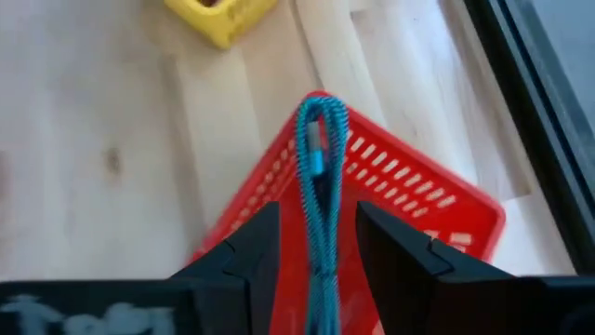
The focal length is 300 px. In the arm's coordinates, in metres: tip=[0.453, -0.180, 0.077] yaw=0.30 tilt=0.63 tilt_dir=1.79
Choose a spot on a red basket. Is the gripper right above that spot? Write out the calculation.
Red basket: at (393, 178)
Where the gripper would land: (319, 221)
Offset right in the image ≈ 0.050 m
Offset up in the image ≈ 0.029 m
Image right, in the arm's axes = (cos(yaw), sin(yaw)) = (cos(0.30), sin(0.30)) = (0.955, 0.296)
Image up, in the arm's axes = (-sin(yaw), cos(yaw)) = (-0.296, 0.955)
Move = offset right × image right + offset up × image up = 0.050 × (0.955, 0.296) + 0.029 × (-0.296, 0.955) = (0.039, 0.042) m
Goal = tip + move = (0.453, -0.180) + (0.039, 0.042) = (0.492, -0.138) m
Distance to move = √(0.039² + 0.042²) = 0.057 m
Lined up (within 0.02 m)? 0.057 ≥ 0.02, so no
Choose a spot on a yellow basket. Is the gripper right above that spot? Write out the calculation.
Yellow basket: at (224, 20)
Where the gripper would land: (319, 221)
Offset right in the image ≈ -0.048 m
Offset up in the image ≈ 0.111 m
Image right, in the arm's axes = (cos(yaw), sin(yaw)) = (cos(0.30), sin(0.30)) = (0.955, 0.296)
Image up, in the arm's axes = (-sin(yaw), cos(yaw)) = (-0.296, 0.955)
Move = offset right × image right + offset up × image up = -0.048 × (0.955, 0.296) + 0.111 × (-0.296, 0.955) = (-0.079, 0.092) m
Goal = tip + move = (0.453, -0.180) + (-0.079, 0.092) = (0.374, -0.088) m
Distance to move = √((-0.079)² + 0.092²) = 0.121 m
Lined up (within 0.02 m)? 0.121 ≥ 0.02, so no
